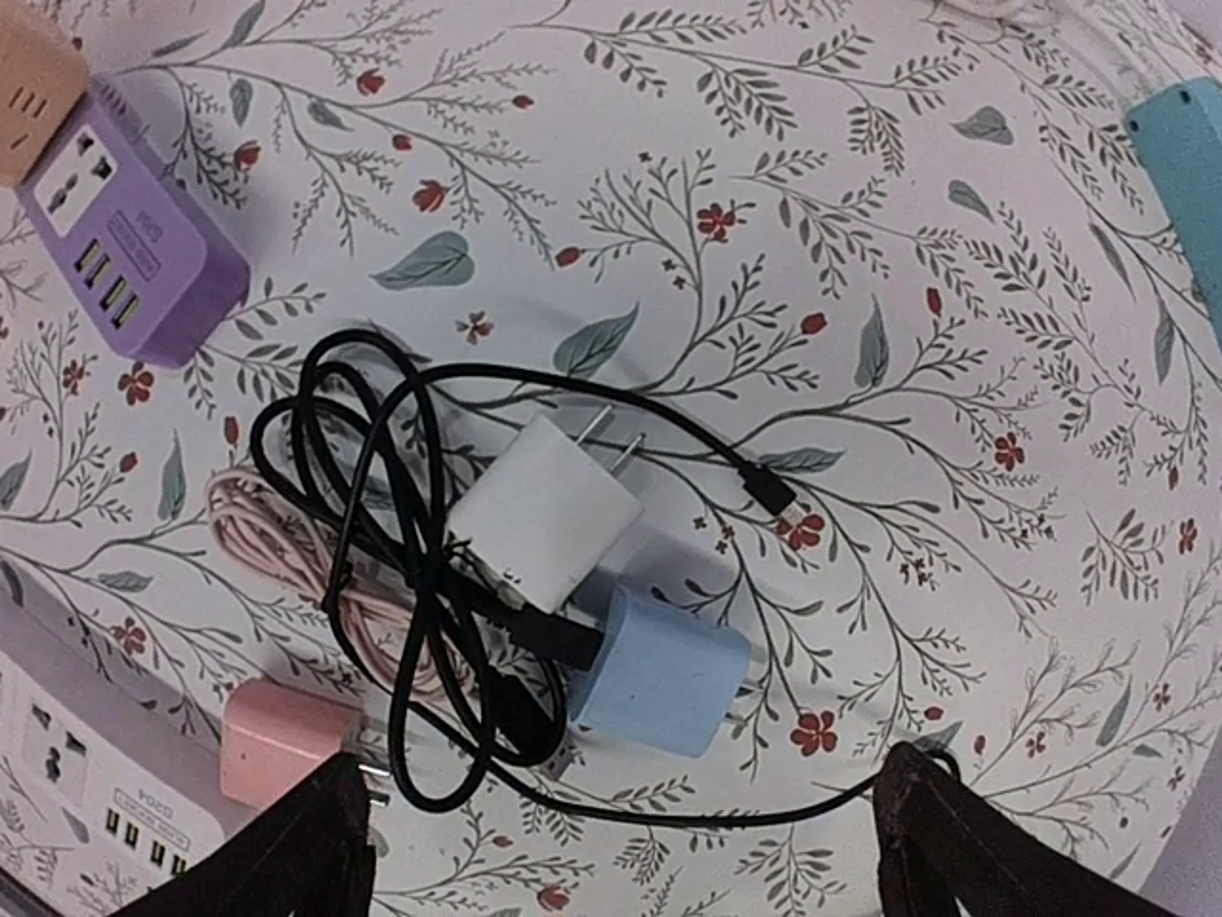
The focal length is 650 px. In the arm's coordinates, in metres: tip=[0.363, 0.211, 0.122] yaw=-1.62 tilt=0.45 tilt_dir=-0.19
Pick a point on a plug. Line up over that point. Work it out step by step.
Plug: at (663, 679)
Where the gripper would land: (598, 643)
Offset right in the picture ≈ 0.018 m
Offset up in the picture ≈ -0.010 m
Picture right, in the arm's axes = (cos(yaw), sin(yaw)) = (cos(-1.62), sin(-1.62)) = (-0.049, -0.999)
Picture up, in the arm's axes = (-sin(yaw), cos(yaw)) = (0.999, -0.049)
Move = offset right · picture right + offset up · picture up = 0.018 · (-0.049, -0.999) + (-0.010) · (0.999, -0.049) = (-0.011, -0.017) m
New position = tip + move = (0.363, 0.211) + (-0.011, -0.017) = (0.352, 0.194) m
Length of the move = √((-0.011)² + (-0.017)²) = 0.02025 m
Lined up to begin with (within 0.02 m)? 0.02025 ≥ 0.02, so no
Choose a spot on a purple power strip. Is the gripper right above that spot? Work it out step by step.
Purple power strip: at (149, 268)
Where the gripper would land: (598, 643)
Offset right in the picture ≈ -0.143 m
Offset up in the picture ≈ 0.116 m
Picture right, in the arm's axes = (cos(yaw), sin(yaw)) = (cos(-1.62), sin(-1.62)) = (-0.049, -0.999)
Picture up, in the arm's axes = (-sin(yaw), cos(yaw)) = (0.999, -0.049)
Move = offset right · picture right + offset up · picture up = -0.143 · (-0.049, -0.999) + 0.116 · (0.999, -0.049) = (0.123, 0.137) m
New position = tip + move = (0.363, 0.211) + (0.123, 0.137) = (0.486, 0.348) m
Length of the move = √(0.123² + 0.137²) = 0.184 m
Lined up (within 0.02 m)? 0.184 ≥ 0.02, so no
